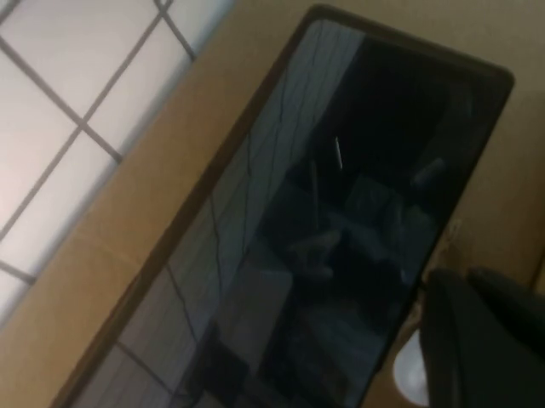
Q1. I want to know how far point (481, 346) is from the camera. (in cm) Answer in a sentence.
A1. The range from the camera to point (481, 346) is 7.0 centimetres.

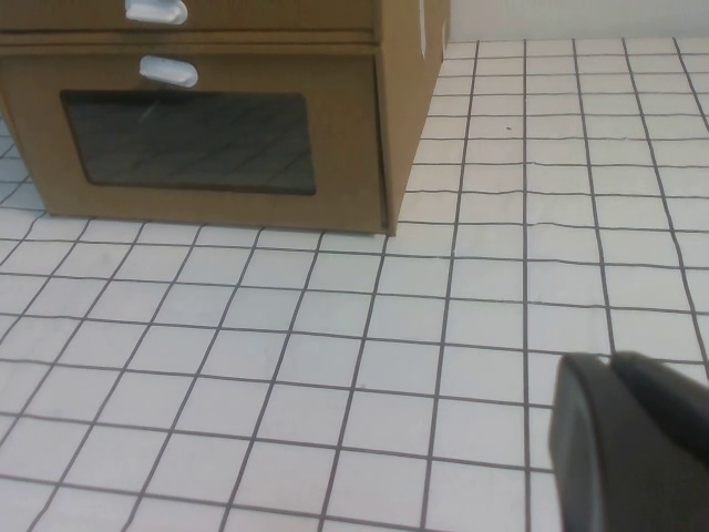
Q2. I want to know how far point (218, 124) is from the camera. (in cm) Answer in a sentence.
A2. The range from the camera to point (218, 124) is 46.8 centimetres.

